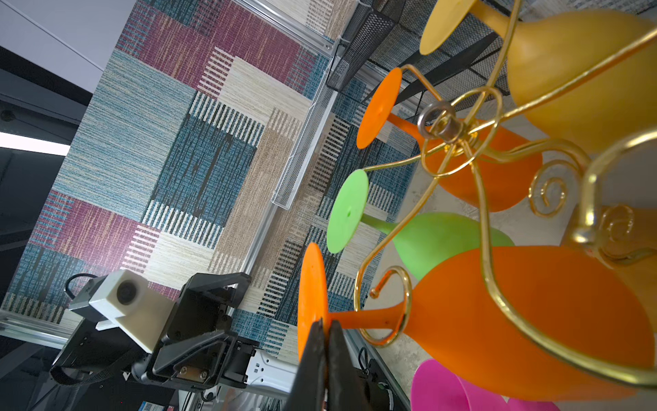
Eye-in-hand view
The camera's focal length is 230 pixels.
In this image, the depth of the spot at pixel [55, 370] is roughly 9 in.
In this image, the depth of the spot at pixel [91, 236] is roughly 25 in.
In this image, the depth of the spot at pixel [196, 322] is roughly 10 in.
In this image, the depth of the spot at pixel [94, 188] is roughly 25 in.
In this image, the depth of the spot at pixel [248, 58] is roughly 28 in.
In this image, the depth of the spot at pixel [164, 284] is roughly 27 in.
